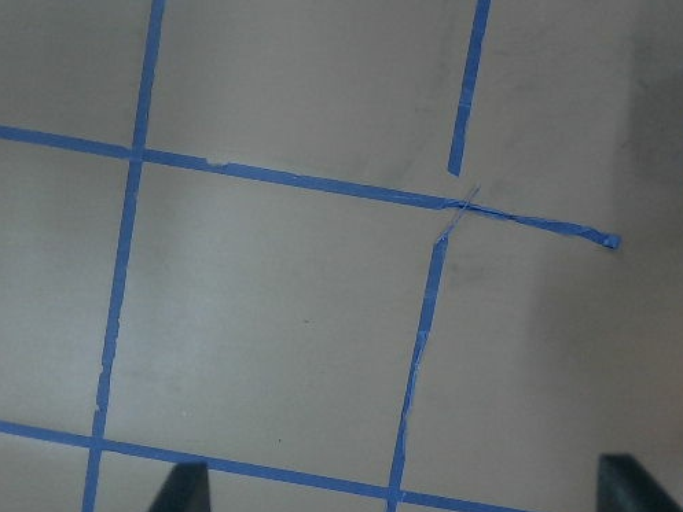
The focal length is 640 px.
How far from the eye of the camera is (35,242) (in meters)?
0.514

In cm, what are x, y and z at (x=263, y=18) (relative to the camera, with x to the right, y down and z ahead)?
(-6.0, -18.2, 48.6)

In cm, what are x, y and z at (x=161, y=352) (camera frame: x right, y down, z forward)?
(-14.5, 7.7, 51.9)

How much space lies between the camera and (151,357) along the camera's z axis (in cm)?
52.0

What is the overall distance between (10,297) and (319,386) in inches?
10.22

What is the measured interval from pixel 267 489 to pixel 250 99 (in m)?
0.314

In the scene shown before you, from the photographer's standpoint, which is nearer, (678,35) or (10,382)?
(678,35)

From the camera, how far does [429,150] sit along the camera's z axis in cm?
49.2

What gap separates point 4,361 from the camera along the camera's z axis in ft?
1.728

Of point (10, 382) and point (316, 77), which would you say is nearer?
point (316, 77)

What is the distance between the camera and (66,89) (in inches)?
19.63

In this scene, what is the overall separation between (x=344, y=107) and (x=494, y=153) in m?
0.121

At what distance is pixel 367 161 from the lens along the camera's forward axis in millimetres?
495

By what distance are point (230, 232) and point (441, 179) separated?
0.171m

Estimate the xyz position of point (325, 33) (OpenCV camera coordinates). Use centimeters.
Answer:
(-1.3, -17.0, 48.6)

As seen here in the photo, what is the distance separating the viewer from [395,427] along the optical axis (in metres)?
0.517

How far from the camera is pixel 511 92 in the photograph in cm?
48.4

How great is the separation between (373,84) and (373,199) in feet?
0.291

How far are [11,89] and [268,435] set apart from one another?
341 mm

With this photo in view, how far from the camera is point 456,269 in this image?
0.501m
